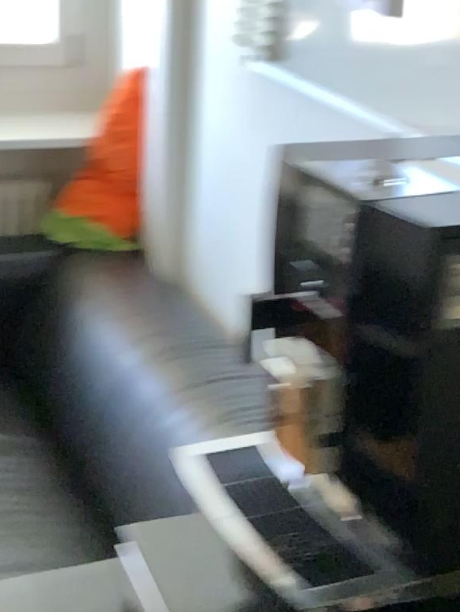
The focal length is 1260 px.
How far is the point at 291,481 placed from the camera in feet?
3.96

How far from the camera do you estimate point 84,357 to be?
2.69 meters

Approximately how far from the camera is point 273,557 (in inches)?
46.8

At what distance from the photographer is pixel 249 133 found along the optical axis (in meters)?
2.47

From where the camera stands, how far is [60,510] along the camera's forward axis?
2522 mm

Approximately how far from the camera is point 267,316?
1.17m

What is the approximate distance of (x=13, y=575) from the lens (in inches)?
76.0
